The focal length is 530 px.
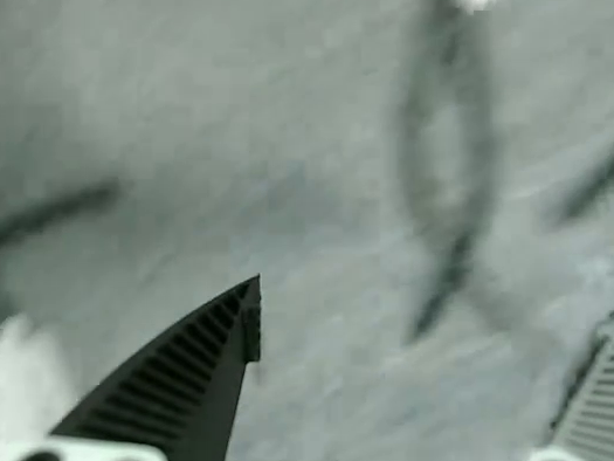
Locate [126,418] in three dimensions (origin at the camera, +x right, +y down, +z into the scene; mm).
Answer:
(-29, 30, 85)

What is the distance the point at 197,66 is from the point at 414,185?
88 mm

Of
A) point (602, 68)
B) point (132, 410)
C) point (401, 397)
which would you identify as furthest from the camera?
point (401, 397)

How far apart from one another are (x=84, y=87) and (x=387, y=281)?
0.133m

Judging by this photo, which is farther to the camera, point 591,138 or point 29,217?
point 29,217

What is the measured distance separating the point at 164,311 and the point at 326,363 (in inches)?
2.54

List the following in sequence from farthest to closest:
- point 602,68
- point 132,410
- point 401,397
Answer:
1. point 401,397
2. point 602,68
3. point 132,410

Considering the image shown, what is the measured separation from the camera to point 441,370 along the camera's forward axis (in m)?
0.188

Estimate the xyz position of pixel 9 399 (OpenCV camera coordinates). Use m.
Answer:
(-0.107, 0.061, 0.189)

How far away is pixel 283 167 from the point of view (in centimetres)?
18.7

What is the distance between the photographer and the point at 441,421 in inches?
7.46

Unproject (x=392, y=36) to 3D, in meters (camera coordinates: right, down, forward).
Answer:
(0.029, -0.065, 0.177)

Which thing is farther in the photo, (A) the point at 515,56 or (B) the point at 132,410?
(A) the point at 515,56

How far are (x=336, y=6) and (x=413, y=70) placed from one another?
3.4 centimetres

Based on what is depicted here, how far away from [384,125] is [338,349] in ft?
0.265

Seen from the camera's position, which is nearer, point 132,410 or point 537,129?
point 132,410

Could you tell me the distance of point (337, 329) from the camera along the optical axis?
191mm

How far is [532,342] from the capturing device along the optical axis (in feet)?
0.597

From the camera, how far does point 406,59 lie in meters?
0.178

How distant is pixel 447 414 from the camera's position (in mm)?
189

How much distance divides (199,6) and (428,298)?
13.1cm

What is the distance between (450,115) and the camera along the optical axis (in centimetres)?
17.8

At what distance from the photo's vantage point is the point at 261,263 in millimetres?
193
